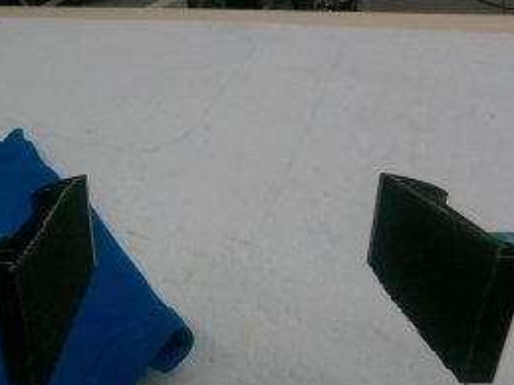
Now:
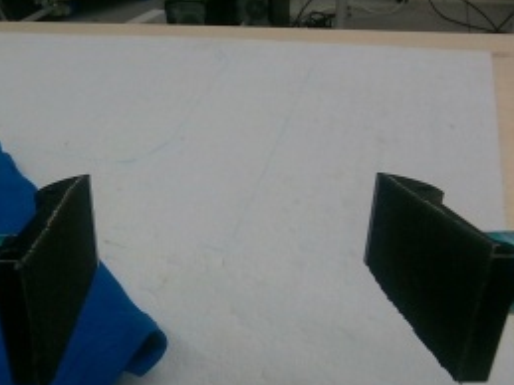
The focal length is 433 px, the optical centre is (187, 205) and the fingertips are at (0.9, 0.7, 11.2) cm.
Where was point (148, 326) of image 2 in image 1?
[173, 321]
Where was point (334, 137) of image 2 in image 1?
[365, 127]
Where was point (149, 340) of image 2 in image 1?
[175, 336]
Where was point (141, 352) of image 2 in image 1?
[167, 348]
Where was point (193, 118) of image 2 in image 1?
[217, 105]
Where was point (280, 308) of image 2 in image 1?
[310, 305]
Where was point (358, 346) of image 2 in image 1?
[391, 347]
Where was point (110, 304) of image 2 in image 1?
[134, 297]
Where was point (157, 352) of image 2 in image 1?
[184, 348]
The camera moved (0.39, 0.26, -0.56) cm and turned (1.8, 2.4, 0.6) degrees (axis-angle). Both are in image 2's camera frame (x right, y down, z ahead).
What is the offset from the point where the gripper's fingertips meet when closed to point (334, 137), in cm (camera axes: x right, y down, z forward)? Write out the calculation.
In image 1: (365, 127)
Lens distortion: small
With the camera's turn undone = (365, 127) rotated by (-1.8, -2.4, -0.6) degrees = (343, 140)
Shift in x = 343 − 334 = 9 px, too small to triangulate
Estimated depth ≈ 27.1 cm
Right of the camera = (x − centre x) × depth / focal length = (334 − 187) × 27.1 / 433 = 9.2 cm
Down from the camera = (y − centre y) × depth / focal length = (137 − 205) × 27.1 / 433 = -4.3 cm
Offset = (right, down, depth) − fingertips = (9.2, -4.3, 27.1) − (0.9, 0.7, 11.2) = (8.3, -5.0, 15.9) cm
Between the fingers? no
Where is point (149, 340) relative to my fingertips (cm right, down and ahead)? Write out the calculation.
In image 1: (175, 336)
Lens distortion: small
With the camera's turn undone = (175, 336) rotated by (-1.8, -2.4, -0.6) degrees = (158, 351)
Shift in y = 351 − 340 = 11 px
Pixels from centre = 351 − 205 = 146 px
Depth = (focal length × move down − pixels from centre × move ahead) / shift = (433 × 0.26 − 146 × (-0.56)) / 11 = (112.58 − (-81.76)) / 11 = 194.34 / 11 = 17.7 cm
Right of the camera = (x − centre x) × depth / focal length = (149 − 187) × 17.7 / 433 = -1.6 cm
Down from the camera = (y − centre y) × depth / focal length = (340 − 205) × 17.7 / 433 = 5.5 cm
Offset = (right, down, depth) − fingertips = (-1.6, 5.5, 17.7) − (0.9, 0.7, 11.2) = (-2.5, 4.8, 6.5) cm
Between the fingers? no
